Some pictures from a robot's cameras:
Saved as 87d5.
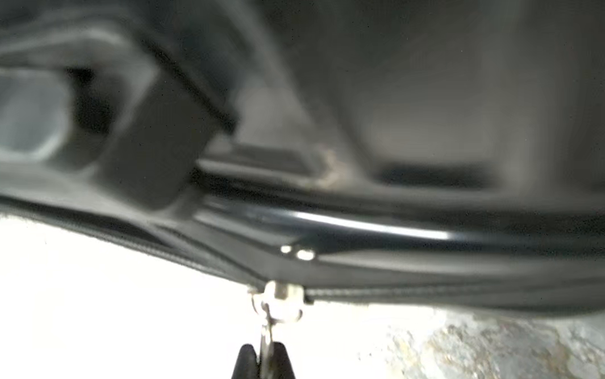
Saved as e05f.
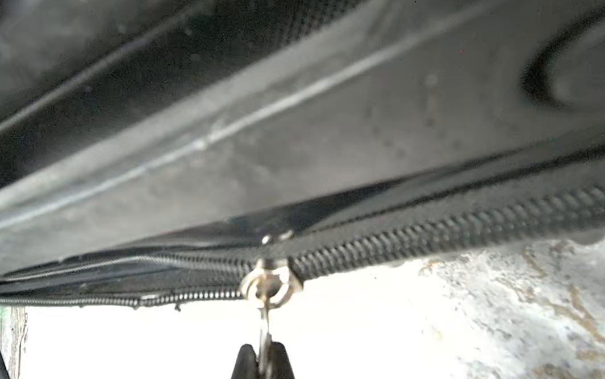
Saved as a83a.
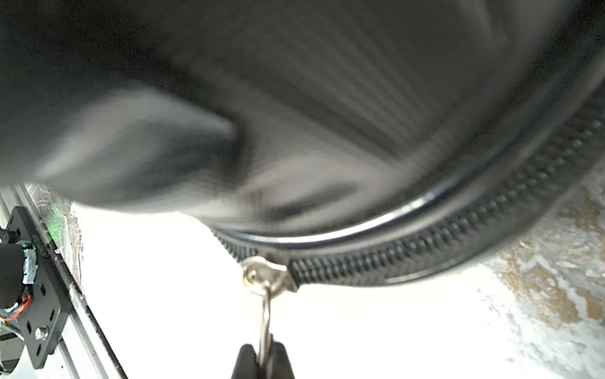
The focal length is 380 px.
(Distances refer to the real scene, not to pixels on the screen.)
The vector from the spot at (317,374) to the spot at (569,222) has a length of 12.7 cm.
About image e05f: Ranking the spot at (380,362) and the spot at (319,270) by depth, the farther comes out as the spot at (380,362).
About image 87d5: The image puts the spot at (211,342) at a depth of 21.2 cm.
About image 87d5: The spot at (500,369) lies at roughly 16.2 cm from the camera.
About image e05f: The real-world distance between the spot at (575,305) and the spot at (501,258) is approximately 2.6 cm.
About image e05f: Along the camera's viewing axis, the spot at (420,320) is 17.3 cm out.
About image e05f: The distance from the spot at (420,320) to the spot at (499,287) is 3.3 cm.
